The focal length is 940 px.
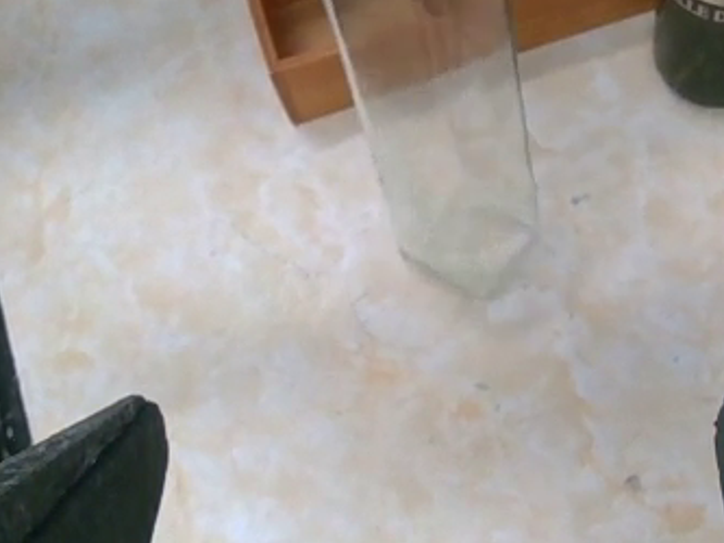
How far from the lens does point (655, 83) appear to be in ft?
1.70

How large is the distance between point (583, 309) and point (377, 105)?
0.17m

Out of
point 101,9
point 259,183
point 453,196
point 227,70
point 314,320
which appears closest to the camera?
point 453,196

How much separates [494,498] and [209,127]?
277 mm

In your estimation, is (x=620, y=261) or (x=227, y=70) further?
(x=227, y=70)

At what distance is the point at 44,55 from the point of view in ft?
2.04

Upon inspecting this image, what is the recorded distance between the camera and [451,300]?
1.592 ft

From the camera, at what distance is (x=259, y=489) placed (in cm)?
46.1

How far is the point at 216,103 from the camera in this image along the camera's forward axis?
575mm

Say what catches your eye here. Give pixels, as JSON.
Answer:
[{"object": "clear wine bottle", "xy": [425, 42]}]

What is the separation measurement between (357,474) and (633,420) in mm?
135

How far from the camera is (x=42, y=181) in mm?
575

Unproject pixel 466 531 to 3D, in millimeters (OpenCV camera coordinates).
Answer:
(49, 120, 431)

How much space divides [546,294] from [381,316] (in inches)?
3.38

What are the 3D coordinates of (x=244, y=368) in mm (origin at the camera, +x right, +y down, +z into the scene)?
(-59, 50, 493)

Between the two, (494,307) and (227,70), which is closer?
(494,307)

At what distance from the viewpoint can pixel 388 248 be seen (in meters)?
0.51

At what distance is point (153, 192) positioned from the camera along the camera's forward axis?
556 mm
